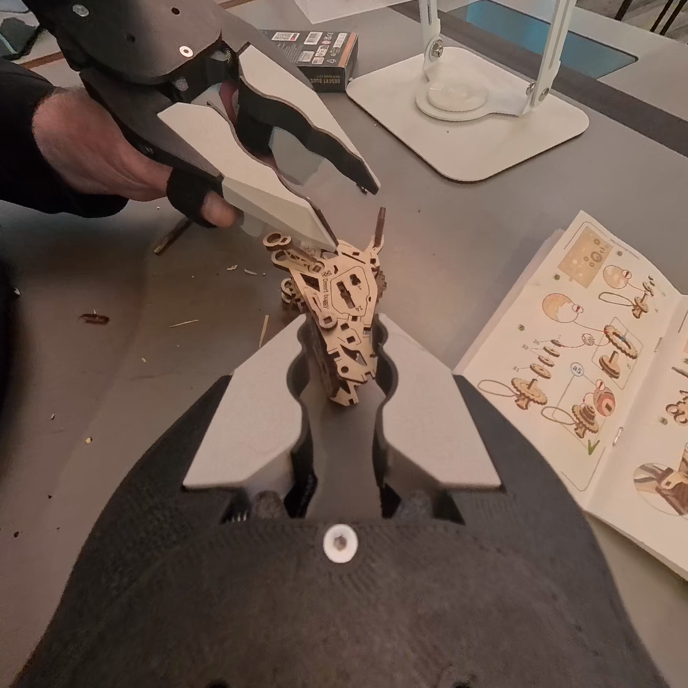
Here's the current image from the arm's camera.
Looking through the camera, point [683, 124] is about 27.2 centimetres away.
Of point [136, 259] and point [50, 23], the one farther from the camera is point [136, 259].
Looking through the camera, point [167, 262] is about 24.3 centimetres away.
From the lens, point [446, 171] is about 26.4 centimetres away.
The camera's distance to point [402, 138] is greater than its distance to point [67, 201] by 6.3 centimetres.
